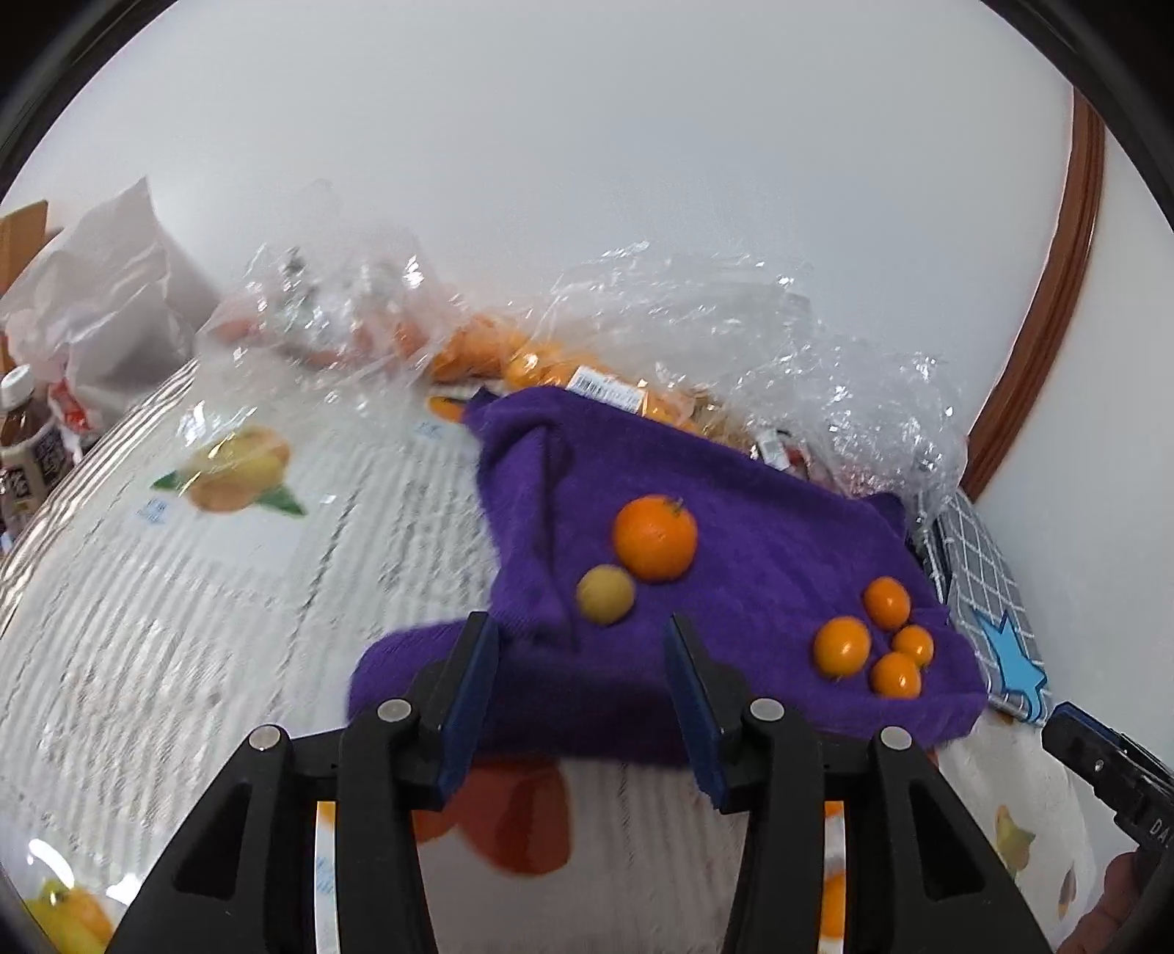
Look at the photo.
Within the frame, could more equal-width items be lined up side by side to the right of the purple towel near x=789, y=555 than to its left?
no

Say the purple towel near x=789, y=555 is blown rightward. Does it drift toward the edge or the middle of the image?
the edge

